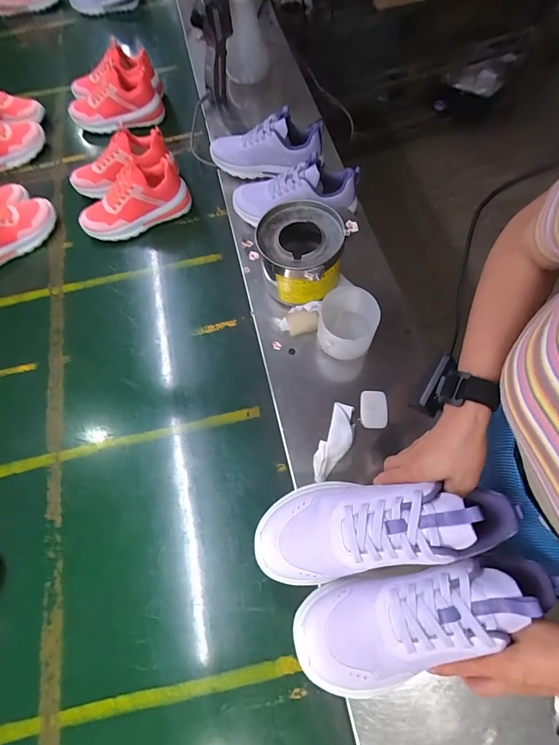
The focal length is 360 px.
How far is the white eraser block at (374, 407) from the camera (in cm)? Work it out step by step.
Edge pixels: (374, 390), (374, 429)
Real size: about 6.2 cm
Apparent size = 429 - 390 = 39 px
Distance = focal length * real size / apparent size = 360 * 6.2 / 39 = 57.2 cm
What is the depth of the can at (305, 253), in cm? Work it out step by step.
Edge pixels: (300, 200), (300, 305)
Real size: about 18.3 cm
Apparent size = 305 - 200 = 105 px
Distance = focal length * real size / apparent size = 360 * 18.3 / 105 = 62.7 cm
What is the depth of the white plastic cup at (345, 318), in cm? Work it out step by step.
Edge pixels: (348, 284), (348, 360)
Real size: about 12.3 cm
Apparent size = 360 - 284 = 76 px
Distance = focal length * real size / apparent size = 360 * 12.3 / 76 = 58.3 cm
